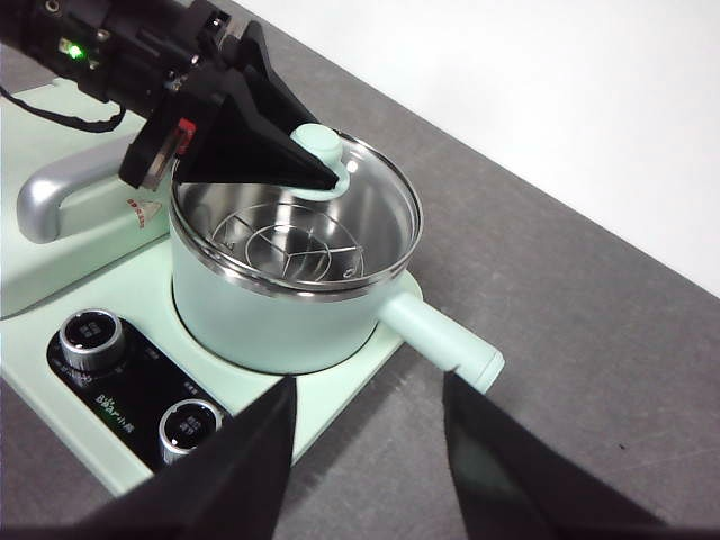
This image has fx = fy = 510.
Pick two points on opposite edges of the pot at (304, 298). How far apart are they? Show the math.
Physical size ≈ 15.9 cm
Edge pixels: (330, 365), (349, 135)
Size in pixels = √((349 − 330)² + (365 − 135)²) = 231 px
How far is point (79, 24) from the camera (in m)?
0.23
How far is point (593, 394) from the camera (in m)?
0.46
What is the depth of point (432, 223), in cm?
56.7
